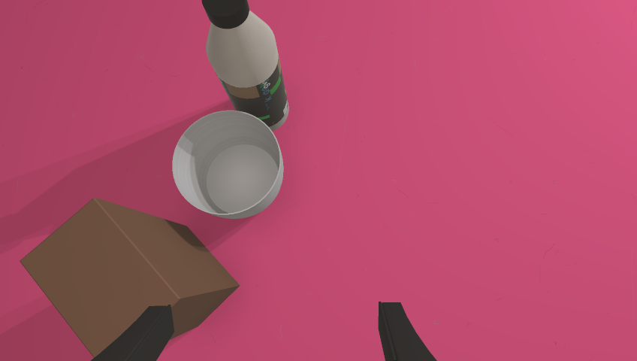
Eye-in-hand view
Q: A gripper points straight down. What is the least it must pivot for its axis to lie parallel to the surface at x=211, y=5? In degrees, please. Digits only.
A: 90
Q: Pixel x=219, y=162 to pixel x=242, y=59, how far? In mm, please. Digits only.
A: 151
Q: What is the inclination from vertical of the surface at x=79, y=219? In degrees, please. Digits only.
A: 90
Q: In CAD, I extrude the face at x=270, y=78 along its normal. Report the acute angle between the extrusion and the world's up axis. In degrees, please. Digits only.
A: 90
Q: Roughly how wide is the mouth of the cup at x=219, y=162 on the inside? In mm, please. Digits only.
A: 97
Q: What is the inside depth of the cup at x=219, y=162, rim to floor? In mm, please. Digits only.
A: 70
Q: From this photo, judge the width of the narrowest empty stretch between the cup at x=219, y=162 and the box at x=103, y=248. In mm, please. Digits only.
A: 28
